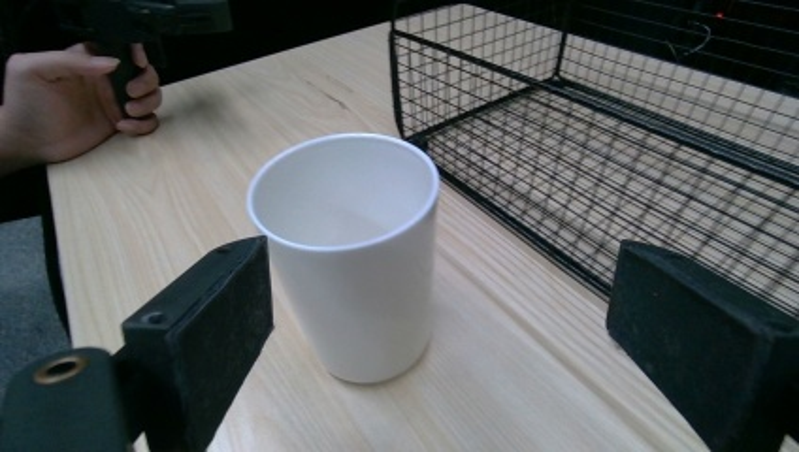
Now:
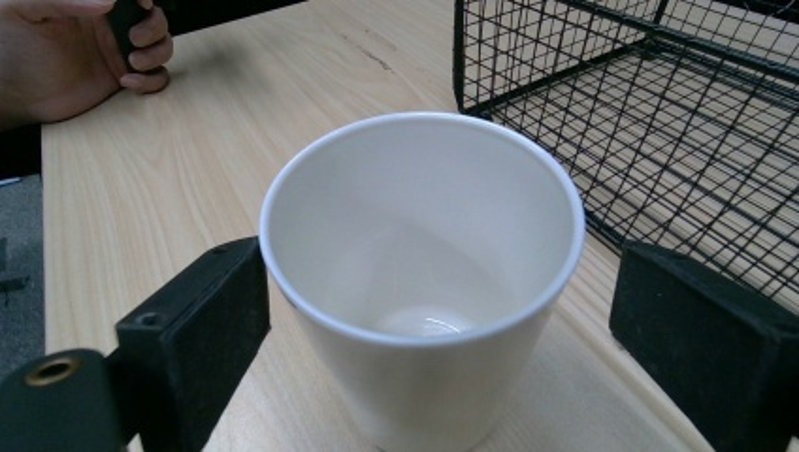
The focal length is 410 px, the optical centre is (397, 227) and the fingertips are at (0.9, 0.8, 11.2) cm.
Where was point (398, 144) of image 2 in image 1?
[337, 154]
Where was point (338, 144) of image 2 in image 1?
[295, 156]
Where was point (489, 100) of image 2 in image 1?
[424, 130]
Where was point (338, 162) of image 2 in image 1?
[297, 171]
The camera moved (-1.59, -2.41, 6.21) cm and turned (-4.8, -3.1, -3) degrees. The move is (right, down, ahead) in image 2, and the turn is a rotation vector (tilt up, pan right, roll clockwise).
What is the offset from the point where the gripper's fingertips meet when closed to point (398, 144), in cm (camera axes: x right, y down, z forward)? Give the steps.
Match in image 1: (337, 154)
Lens distortion: small
Corrected for the turn = (337, 154) rotated by (4.8, 3.1, 3) degrees = (363, 116)
Parallax in x = 363 - 398 = -35 px
Pixels from centre = 363 - 397 = -34 px
Depth = (focal length · move right - pixels from centre · move ahead) / parallax = (410 · (-1.59) - (-34) · 6.21) / (-35) = (-651.9 - (-211.14)) / (-35) = -440.76 / (-35) = 12.6 cm
Right of the camera = (x - centre x) · depth / focal length = (398 - 397) · 12.6 / 410 = 0.0 cm
Down from the camera = (y - centre y) · depth / focal length = (144 - 227) · 12.6 / 410 = -2.6 cm
From the fingertips = (right, down, depth) - fingertips = (0.0, -2.6, 12.6) - (0.9, 0.8, 11.2) = (-0.9, -3.4, 1.4) cm
Between the fingers? no
